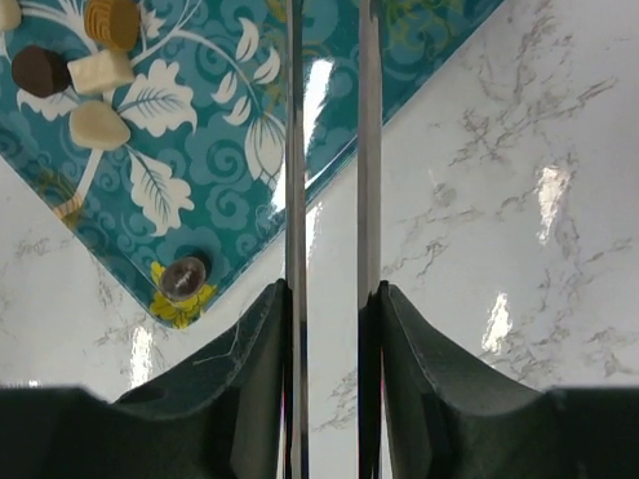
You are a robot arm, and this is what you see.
I'm checking: the surface at column 100, row 48 further than 60 cm from the camera? True or false?
=> false
Which one is deeper in the image, the surface at column 310, row 280 or the surface at column 562, row 327?
=> the surface at column 310, row 280
Could you estimate how far the surface at column 218, row 168 is from the camera? A rough figure will do.
=> roughly 31 cm
